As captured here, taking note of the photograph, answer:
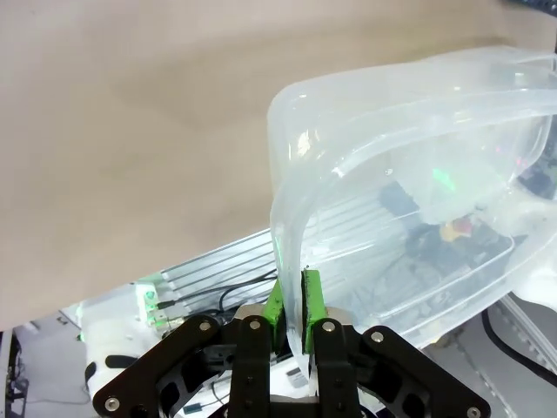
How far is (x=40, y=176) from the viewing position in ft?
0.805

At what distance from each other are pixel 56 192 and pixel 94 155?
55mm

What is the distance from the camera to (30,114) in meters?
0.215

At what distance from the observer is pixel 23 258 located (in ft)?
0.872

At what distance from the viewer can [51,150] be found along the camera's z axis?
242 millimetres

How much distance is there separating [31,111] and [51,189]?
80 mm

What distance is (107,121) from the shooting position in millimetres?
261

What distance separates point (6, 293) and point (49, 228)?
4.30 inches

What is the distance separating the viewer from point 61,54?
207 mm

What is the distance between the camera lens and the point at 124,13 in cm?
21.9

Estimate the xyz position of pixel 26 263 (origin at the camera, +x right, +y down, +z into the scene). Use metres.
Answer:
(-0.269, 0.052, 0.271)

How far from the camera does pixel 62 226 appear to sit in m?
0.280

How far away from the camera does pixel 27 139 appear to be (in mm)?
223

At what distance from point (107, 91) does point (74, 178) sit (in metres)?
0.091

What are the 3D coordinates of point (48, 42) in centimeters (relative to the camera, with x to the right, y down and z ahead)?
(-19.3, -15.0, 19.4)

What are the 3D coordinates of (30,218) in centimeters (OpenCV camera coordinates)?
(-24.6, 0.2, 25.5)

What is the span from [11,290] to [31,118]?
0.658 feet
